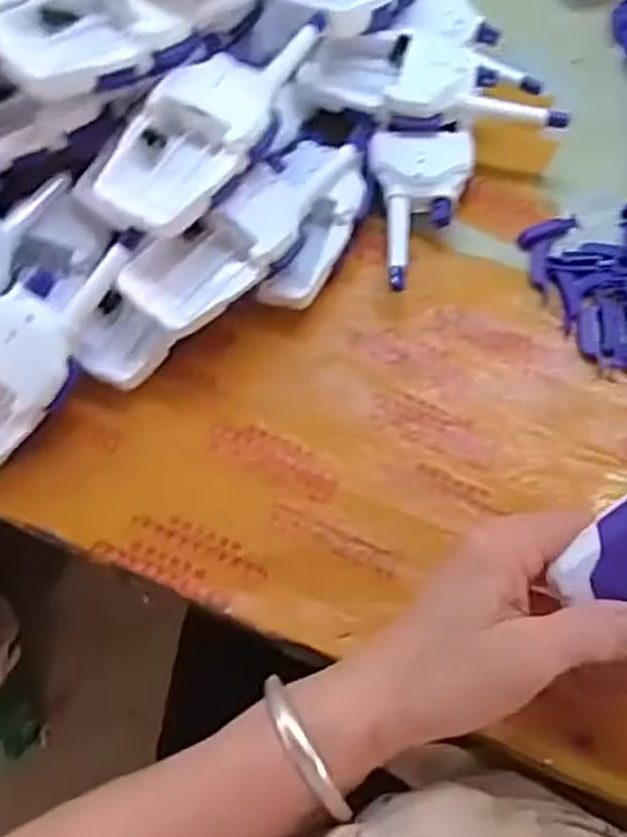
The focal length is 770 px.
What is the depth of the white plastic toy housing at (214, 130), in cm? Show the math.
Endpoints: (309, 25), (147, 234)
True size ≈ 14.6 cm
Size in the image = √((309 - 147)² + (234 - 25)²) = 264 px
Depth = focal length × true size / size in the image = 770 × 14.6 / 264 = 42.6 cm
